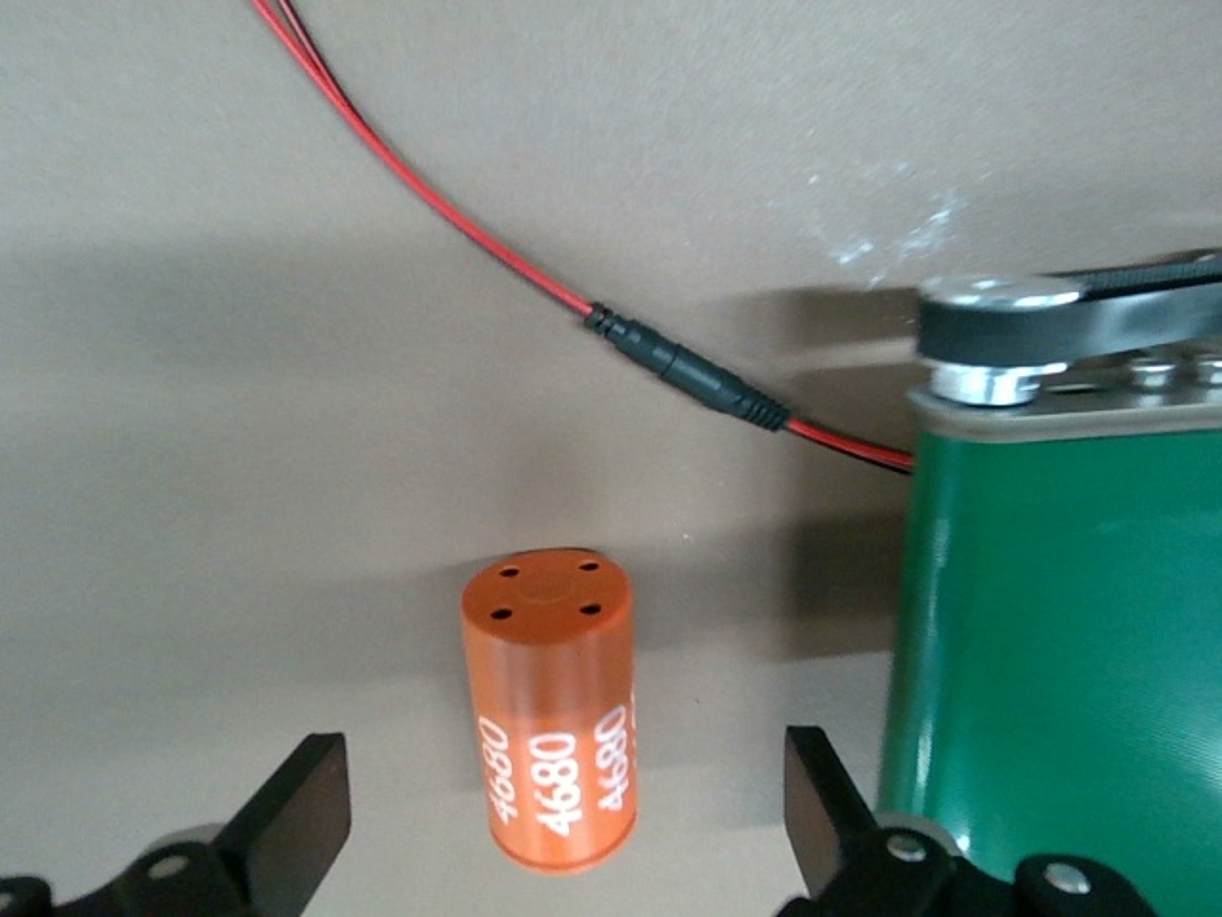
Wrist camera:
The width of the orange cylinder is 4.2 cm.
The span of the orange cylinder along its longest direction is 9.0 cm.
